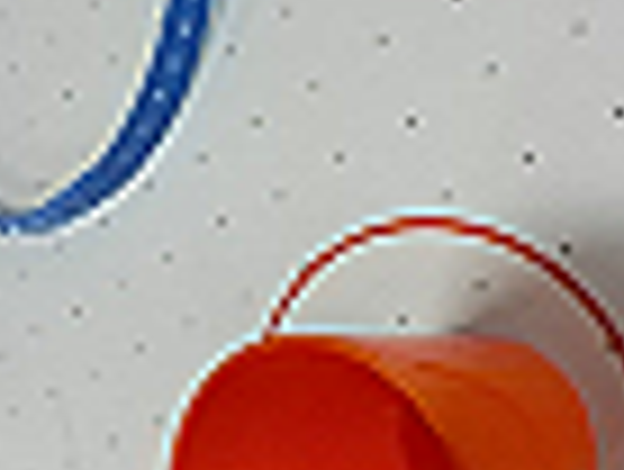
Tell me the distance between the spot at pixel (94,366) and the spot at pixel (330,203). Give it in centimeters. Leave out the unit.

12.0

How far away from the viewer does the spot at pixel (483,176) sit? Give it in centimeters. Leave out the unit.

21.2

Camera-wise, the spot at pixel (330,411) or the spot at pixel (330,203), which is closer?

spot at pixel (330,411)

Could you figure out which of the spot at pixel (556,31) and the spot at pixel (13,284) is farther away?

spot at pixel (13,284)

How far is the spot at pixel (556,31) away from the spot at pixel (483,176)? Give it in centimeters. Leave out the unit.

4.1

